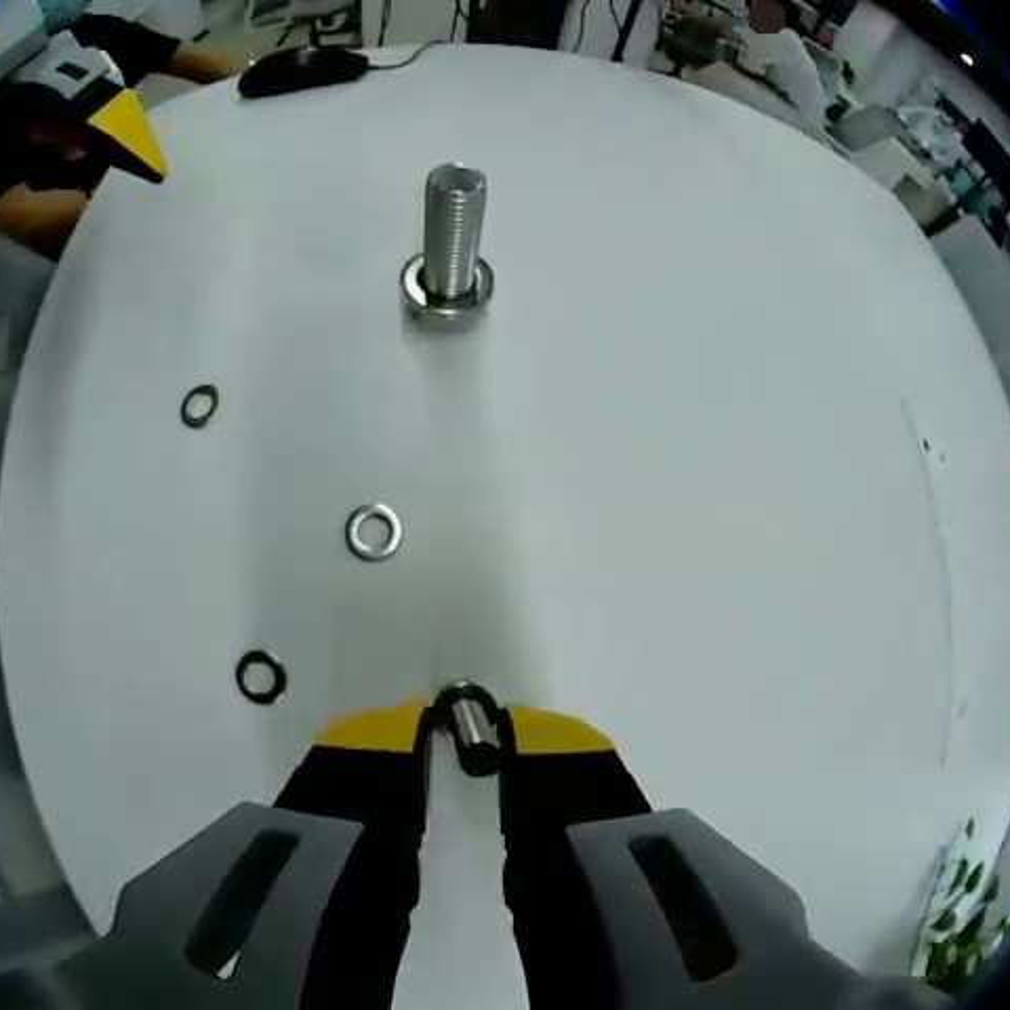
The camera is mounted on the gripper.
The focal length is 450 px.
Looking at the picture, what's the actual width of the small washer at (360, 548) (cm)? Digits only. 1.9
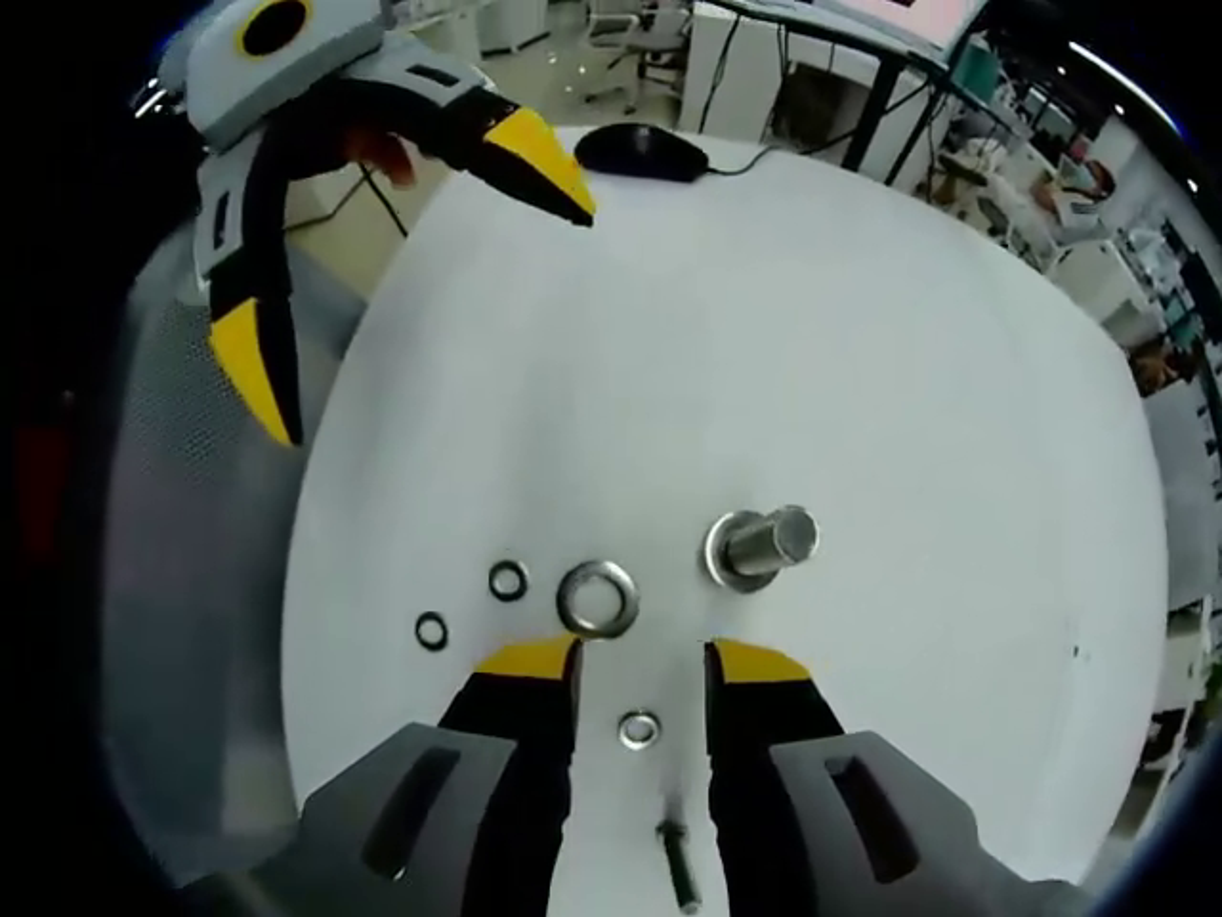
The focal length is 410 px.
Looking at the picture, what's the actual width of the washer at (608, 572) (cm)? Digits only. 3.5
